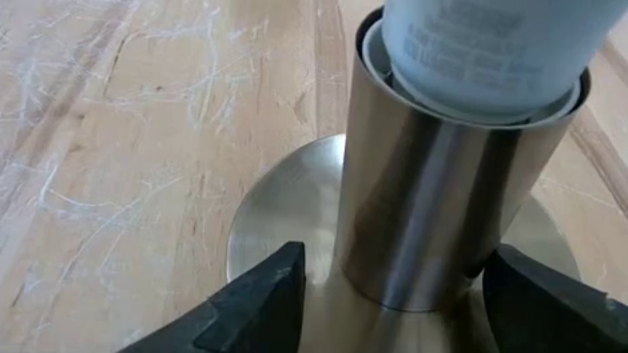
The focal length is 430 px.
Guess how far the socket at column 442, row 211 is from the lens.
=> 7.6 centimeters
Say how much deeper the point at column 169, row 186 sits than the point at column 326, row 277.
=> 3.0 centimeters
distance from camera to the point at column 281, row 198?
=> 13.5 centimeters
Distance of the point at column 611, row 305 from the lens?
=> 6.6 centimeters
Find the distance between the point at column 326, row 277 and the socket at column 442, row 211.
=> 4.6 centimeters
Tell me the distance between the camera and the point at column 12, row 70.
=> 17.5 centimeters
